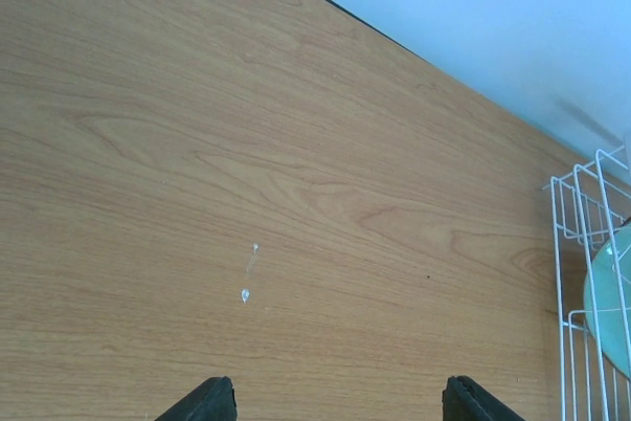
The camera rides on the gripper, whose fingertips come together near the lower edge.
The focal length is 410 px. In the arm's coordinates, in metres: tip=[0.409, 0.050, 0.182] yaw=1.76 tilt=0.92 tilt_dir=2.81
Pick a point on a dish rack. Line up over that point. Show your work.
Dish rack: at (605, 411)
Spot straight below the gripper: (174, 396)
Gap right in the image ≈ 0.385 m
Gap up in the image ≈ -0.016 m
Image right, in the arm's axes = (cos(yaw), sin(yaw)) = (cos(1.76), sin(1.76)) = (-0.188, 0.982)
Image up, in the arm's axes = (-sin(yaw), cos(yaw)) = (-0.982, -0.188)
Move = gap right × image right + gap up × image up = 0.385 × (-0.188, 0.982) + (-0.016) × (-0.982, -0.188) = (-0.057, 0.381) m
New position = tip + move = (0.409, 0.050) + (-0.057, 0.381) = (0.352, 0.431) m
Length of the move = √((-0.057)² + 0.381²) = 0.385 m
Lined up before the move (within 0.02 m)? 0.385 ≥ 0.02, so no
